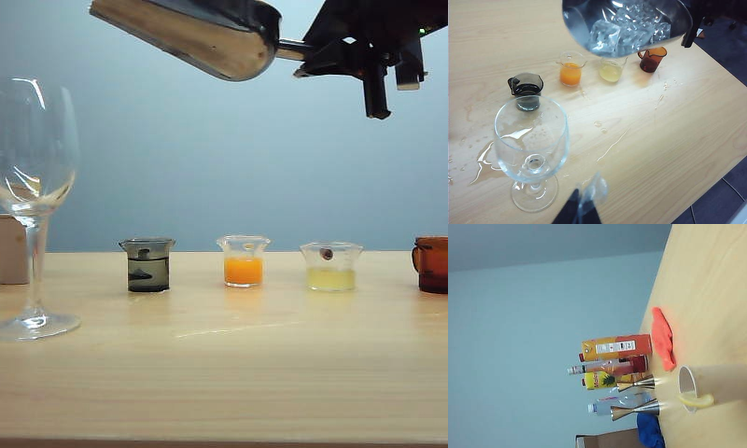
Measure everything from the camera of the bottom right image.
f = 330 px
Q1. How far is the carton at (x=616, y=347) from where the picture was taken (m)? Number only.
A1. 1.09

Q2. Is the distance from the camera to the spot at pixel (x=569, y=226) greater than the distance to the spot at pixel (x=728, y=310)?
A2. yep

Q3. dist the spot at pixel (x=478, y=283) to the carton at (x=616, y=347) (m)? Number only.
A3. 1.94

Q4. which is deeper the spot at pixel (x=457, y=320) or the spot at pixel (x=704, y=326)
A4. spot at pixel (x=457, y=320)

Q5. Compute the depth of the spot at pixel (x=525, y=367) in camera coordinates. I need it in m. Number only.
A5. 2.45

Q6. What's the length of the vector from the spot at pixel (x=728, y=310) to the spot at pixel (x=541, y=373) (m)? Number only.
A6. 2.03

